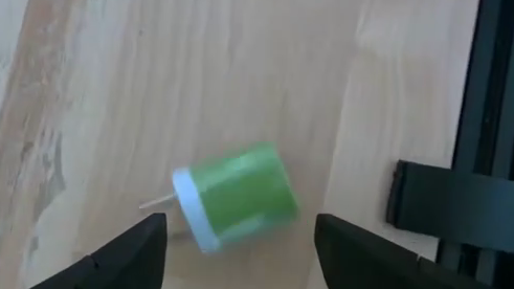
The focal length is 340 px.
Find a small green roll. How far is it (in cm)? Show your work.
Pixel: (235, 195)
Edges: (185, 214), (286, 175)
Size in the image = √((286 − 185)² + (214 − 175)²) = 108 px
True size ≈ 3.2 cm
Distance = focal length × true size / size in the image = 340 × 3.2 / 108 = 10.1 cm
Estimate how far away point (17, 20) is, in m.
0.142
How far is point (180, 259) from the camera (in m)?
0.127
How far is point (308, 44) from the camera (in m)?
0.128
